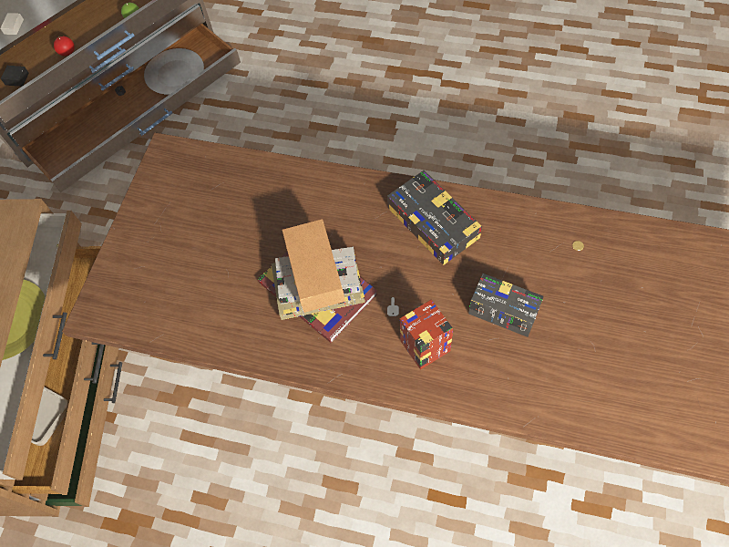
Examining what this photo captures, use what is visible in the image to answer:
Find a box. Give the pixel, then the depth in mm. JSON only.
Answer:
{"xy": [313, 265], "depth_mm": 1391}

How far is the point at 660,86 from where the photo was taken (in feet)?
8.583

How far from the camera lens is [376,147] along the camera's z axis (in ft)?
8.431

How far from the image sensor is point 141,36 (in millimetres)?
2596

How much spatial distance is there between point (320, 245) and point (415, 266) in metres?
0.226

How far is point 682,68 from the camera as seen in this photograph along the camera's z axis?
264.6cm

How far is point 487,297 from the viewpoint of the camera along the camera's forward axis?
1.403 meters

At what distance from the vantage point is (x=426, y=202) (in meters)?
1.533

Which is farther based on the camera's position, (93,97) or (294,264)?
(93,97)

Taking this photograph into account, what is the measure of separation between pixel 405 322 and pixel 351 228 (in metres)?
0.320

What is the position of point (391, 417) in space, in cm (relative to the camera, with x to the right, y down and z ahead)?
(7.9, 42.3, 212.0)

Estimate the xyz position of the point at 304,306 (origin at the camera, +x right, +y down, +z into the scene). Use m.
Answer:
(-0.115, 0.064, 1.390)

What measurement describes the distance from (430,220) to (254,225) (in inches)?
15.29

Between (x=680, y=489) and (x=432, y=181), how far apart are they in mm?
1146

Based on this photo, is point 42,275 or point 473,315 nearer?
point 473,315

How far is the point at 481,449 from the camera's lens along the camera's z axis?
2061mm

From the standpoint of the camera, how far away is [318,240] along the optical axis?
4.648 feet
